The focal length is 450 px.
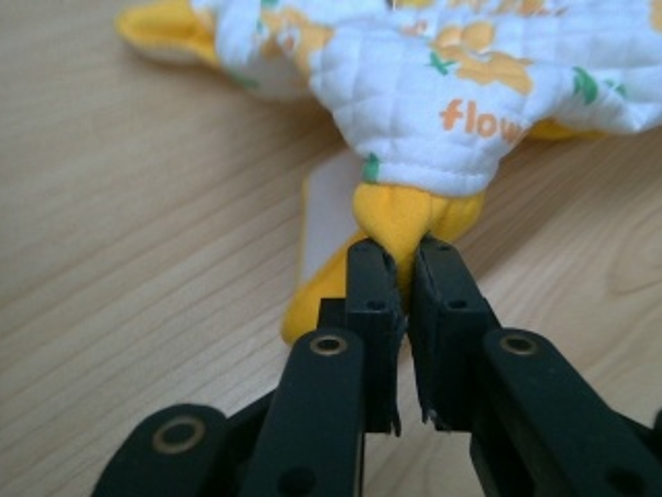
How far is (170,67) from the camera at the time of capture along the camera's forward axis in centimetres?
21.5

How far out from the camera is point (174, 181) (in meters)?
0.183

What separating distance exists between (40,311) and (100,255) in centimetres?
2.6

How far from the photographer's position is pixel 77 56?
0.712 ft

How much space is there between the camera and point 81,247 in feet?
0.548

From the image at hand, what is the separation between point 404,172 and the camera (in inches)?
4.24

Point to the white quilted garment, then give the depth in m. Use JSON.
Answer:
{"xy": [452, 73], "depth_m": 0.108}

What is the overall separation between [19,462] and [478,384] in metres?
0.134

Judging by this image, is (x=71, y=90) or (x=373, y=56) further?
(x=71, y=90)

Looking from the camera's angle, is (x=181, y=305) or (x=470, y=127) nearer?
(x=470, y=127)

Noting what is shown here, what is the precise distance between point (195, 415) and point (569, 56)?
15.3cm

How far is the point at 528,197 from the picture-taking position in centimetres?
18.0

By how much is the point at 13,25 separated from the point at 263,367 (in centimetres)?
21.6

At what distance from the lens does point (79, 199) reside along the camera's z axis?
0.177 m

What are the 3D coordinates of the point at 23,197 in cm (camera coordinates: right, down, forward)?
(-11.8, -2.0, 17.7)

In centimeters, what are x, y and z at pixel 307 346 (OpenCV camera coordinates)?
(-0.4, 1.6, 7.2)

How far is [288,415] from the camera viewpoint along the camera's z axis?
0.058 m

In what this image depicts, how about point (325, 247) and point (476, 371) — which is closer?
point (476, 371)
